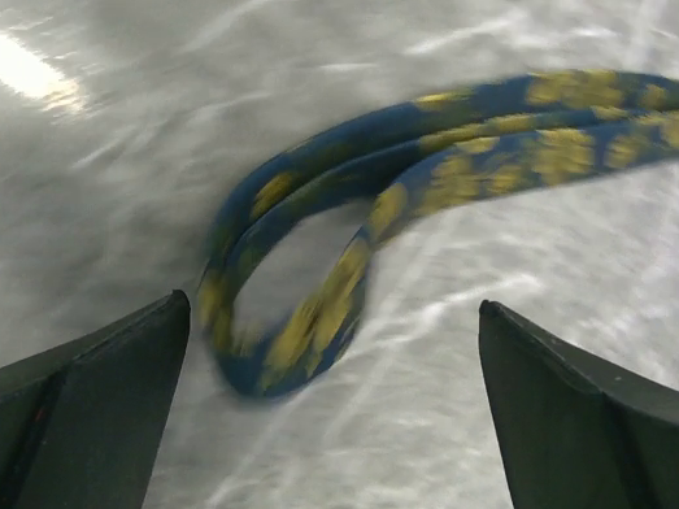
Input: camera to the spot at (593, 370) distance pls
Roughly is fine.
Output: 0.09 metres
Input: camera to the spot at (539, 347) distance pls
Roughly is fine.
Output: 0.10 metres
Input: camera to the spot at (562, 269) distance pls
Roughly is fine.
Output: 0.32 metres
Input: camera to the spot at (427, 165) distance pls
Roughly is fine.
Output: 0.23 metres
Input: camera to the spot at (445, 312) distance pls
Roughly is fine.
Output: 0.27 metres
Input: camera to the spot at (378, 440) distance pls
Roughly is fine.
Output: 0.26 metres
